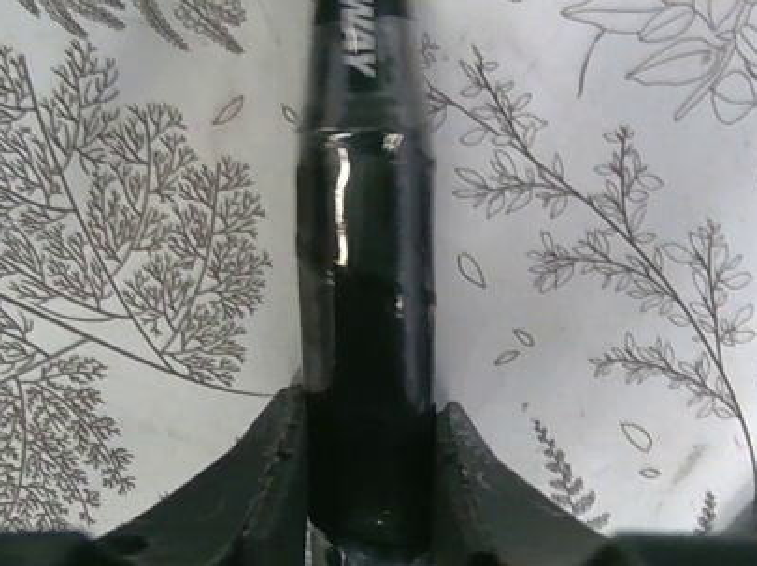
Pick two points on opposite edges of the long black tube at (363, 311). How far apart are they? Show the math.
True span ≈ 2.3 cm
Endpoints: (302, 312), (433, 311)
Apparent span = √((433 - 302)² + (312 - 311)²) = 131 px
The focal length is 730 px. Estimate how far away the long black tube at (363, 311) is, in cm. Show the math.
Distance from the camera = focal length × true span / apparent span = 730 × 2.3 / 131 = 12.8 cm
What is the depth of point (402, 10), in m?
0.122
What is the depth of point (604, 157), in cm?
14.2
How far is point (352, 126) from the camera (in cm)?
11.7
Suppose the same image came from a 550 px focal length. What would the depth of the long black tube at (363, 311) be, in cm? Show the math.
Distance from the camera = focal length × true span / apparent span = 550 × 2.3 / 131 = 9.7 cm
